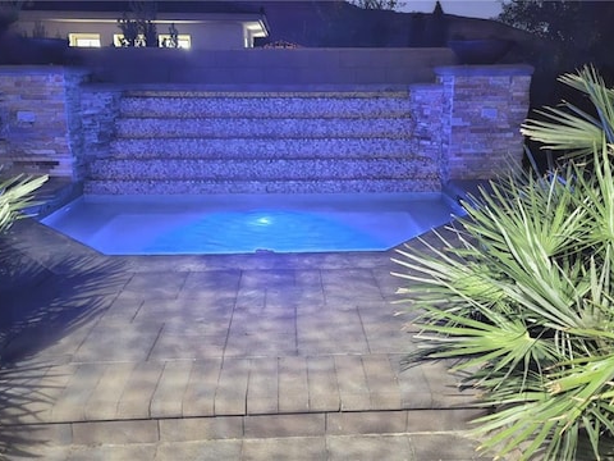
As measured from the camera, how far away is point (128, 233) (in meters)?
7.39

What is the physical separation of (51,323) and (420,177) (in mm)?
6049

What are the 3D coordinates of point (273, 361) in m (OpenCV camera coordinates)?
(-0.19, 0.73, 3.28)

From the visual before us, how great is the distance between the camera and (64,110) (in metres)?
8.13

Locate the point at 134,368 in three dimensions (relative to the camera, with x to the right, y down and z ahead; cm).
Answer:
(-93, 74, 320)

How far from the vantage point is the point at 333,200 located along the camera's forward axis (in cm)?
851

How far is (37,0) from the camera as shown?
1603 centimetres

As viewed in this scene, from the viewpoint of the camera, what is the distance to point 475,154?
328 inches

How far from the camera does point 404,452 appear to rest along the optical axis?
2.82 meters

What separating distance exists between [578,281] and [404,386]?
989 mm

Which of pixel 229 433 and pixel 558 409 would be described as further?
pixel 229 433

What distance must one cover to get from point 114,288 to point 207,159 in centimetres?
456

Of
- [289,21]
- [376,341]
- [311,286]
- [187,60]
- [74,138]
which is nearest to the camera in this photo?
[376,341]

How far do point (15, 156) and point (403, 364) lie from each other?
6940 millimetres

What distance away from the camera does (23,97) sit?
26.3 ft

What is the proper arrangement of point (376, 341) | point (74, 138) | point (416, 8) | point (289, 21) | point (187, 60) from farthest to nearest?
point (289, 21) > point (416, 8) > point (187, 60) > point (74, 138) > point (376, 341)

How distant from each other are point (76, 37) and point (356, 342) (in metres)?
15.8

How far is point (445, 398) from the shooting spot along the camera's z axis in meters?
2.97

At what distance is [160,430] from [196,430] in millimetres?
173

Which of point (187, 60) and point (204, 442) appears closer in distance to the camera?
point (204, 442)

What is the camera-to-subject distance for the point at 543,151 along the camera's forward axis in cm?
848

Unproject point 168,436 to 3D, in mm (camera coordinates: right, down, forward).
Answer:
(-675, 999, 2886)

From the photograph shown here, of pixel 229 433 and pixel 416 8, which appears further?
pixel 416 8
